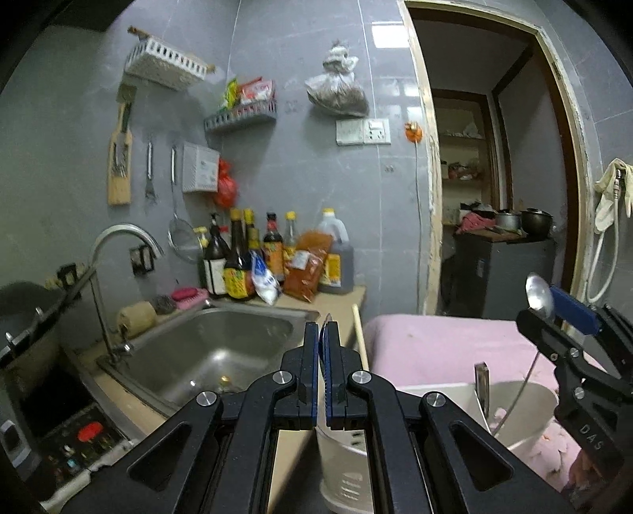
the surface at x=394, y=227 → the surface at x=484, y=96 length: 193.1 cm
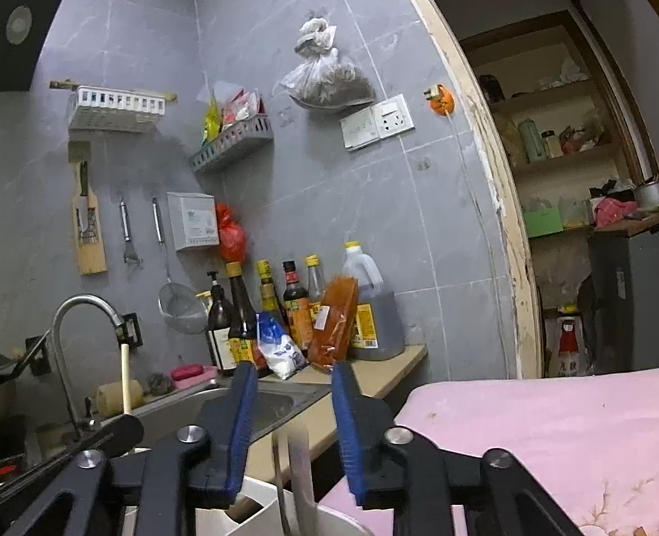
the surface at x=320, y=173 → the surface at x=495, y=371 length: 61.5 cm
